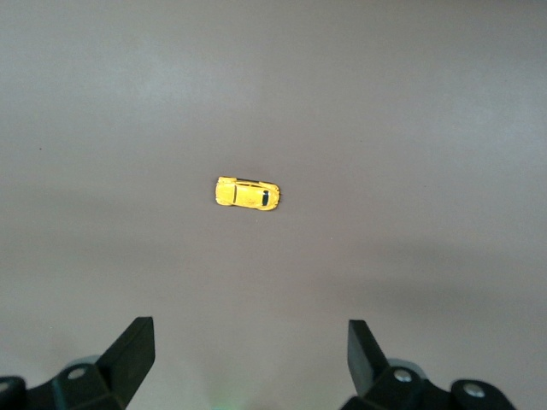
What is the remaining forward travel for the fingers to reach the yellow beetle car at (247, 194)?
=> Still 38.1 centimetres.
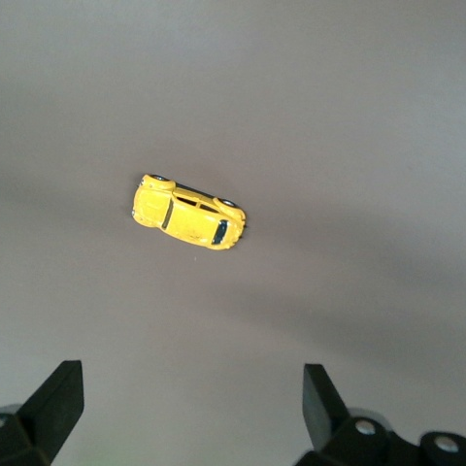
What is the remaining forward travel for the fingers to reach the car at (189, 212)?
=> Still 18.5 centimetres.
